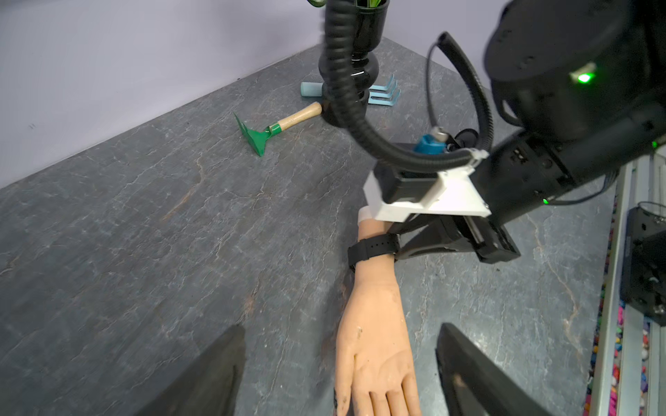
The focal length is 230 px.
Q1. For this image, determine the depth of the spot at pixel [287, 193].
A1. 14.1 in, roughly.

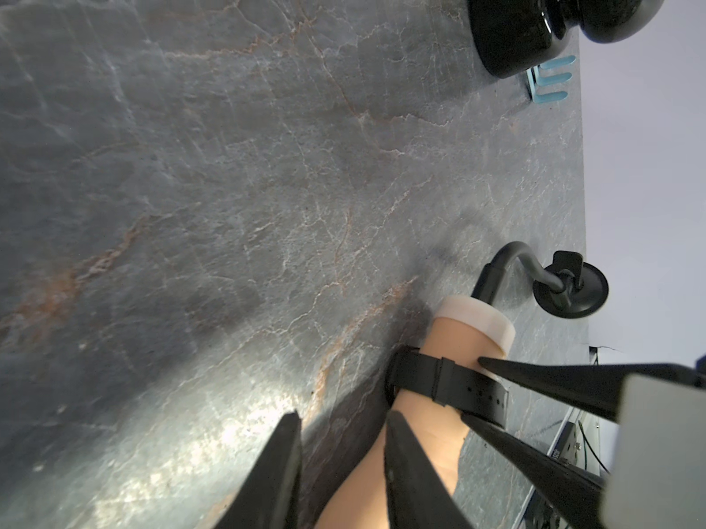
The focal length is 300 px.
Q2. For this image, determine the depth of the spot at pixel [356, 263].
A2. 6.7 in, roughly.

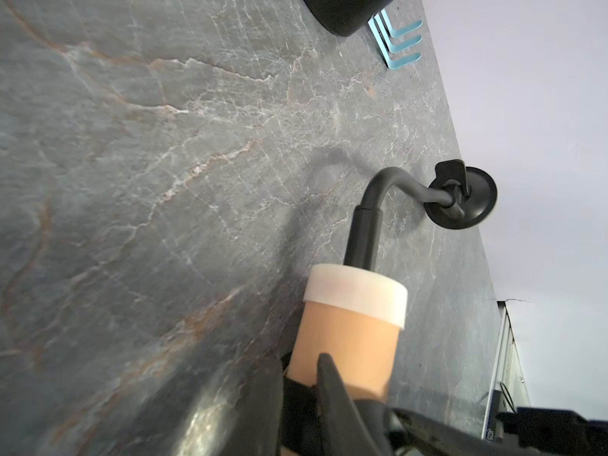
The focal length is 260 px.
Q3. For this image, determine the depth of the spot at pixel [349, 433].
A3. 2.4 in, roughly.

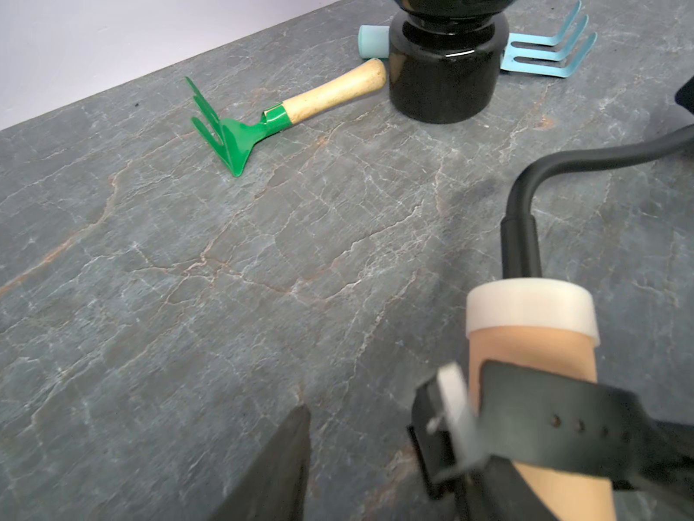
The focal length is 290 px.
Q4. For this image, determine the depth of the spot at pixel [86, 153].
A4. 10.6 in, roughly.

